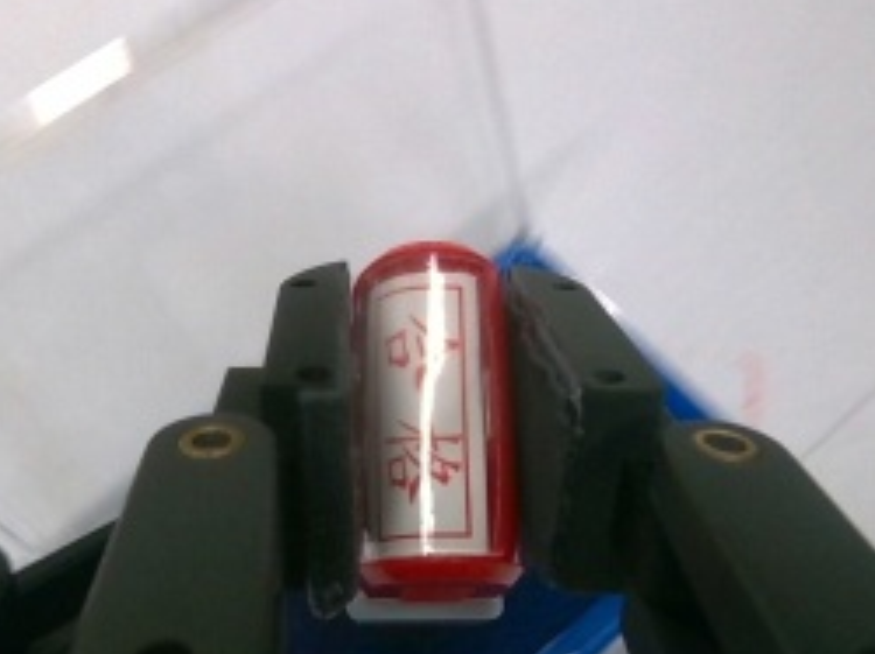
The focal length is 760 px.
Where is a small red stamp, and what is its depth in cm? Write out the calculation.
Pixel: (428, 445)
Edges: (434, 243), (434, 617)
Apparent size = 617 - 243 = 374 px
Actual size ≈ 5.3 cm
Depth = focal length × actual size / apparent size = 760 × 5.3 / 374 = 10.8 cm
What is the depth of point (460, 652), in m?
0.155
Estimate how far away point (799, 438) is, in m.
0.180
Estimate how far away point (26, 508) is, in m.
0.189
